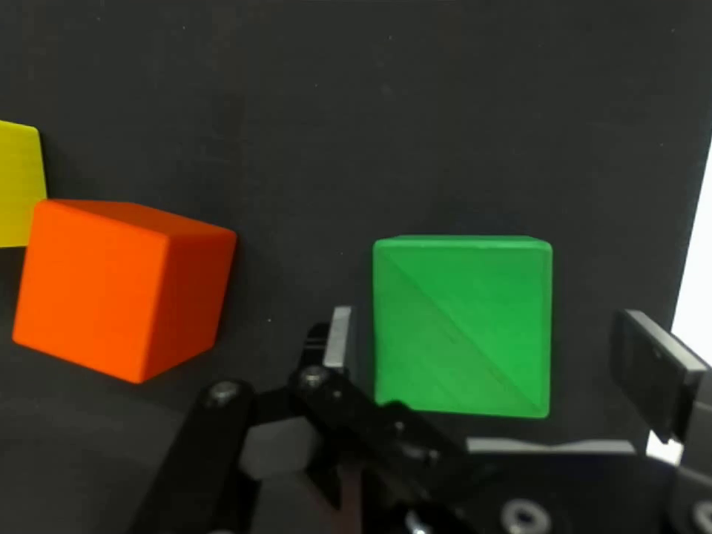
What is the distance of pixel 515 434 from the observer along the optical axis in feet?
0.69

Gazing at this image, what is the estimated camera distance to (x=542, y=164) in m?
0.20

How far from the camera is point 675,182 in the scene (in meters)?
0.19

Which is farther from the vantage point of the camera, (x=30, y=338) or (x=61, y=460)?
(x=61, y=460)

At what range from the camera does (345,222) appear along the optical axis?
0.22 metres

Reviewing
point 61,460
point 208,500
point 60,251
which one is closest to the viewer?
point 208,500

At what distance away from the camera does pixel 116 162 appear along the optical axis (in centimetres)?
23.6

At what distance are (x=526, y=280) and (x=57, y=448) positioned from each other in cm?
22.6

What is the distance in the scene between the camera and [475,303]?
15.3cm

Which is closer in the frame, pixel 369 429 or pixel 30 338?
pixel 369 429

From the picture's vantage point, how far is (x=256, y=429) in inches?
4.31

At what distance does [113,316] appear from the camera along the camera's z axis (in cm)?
18.3

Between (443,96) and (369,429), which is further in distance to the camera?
(443,96)

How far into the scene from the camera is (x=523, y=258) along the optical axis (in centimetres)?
14.8

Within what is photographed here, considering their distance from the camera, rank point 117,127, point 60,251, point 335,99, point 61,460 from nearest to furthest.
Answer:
point 60,251, point 335,99, point 117,127, point 61,460

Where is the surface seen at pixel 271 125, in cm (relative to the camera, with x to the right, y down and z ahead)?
(-3.4, -5.6, 21.9)

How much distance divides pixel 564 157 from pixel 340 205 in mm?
87

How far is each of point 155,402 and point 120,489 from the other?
0.147ft

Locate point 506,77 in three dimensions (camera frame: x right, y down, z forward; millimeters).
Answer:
(56, -70, 197)

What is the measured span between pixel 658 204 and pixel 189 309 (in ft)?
0.57

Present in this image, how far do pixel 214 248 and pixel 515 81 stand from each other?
12.8cm

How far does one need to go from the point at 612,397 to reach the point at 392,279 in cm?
10.6

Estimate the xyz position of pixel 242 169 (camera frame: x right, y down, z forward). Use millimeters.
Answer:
(-46, -40, 224)
